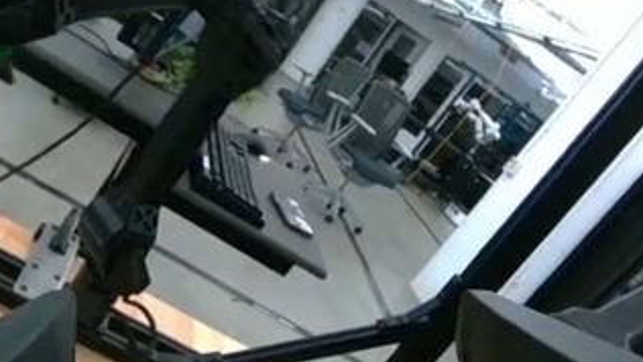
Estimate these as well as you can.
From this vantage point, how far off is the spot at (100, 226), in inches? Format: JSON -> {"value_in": 27}
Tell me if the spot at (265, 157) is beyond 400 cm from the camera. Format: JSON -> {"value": false}
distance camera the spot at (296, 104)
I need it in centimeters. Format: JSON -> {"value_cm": 528}
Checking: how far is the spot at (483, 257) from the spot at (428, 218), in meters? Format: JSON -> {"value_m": 5.12}
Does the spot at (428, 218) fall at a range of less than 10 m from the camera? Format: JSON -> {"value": true}
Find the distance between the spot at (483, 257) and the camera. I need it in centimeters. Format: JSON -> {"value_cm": 77}
